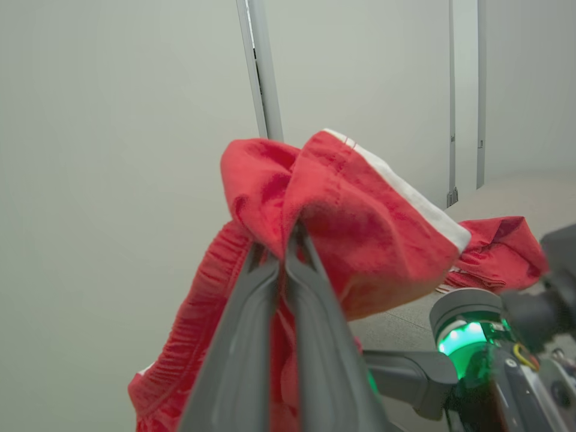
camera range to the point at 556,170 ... 107 centimeters.
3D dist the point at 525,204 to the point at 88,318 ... 107 centimeters.
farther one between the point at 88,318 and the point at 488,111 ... The point at 488,111.
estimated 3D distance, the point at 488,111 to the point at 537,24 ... 34 centimeters.
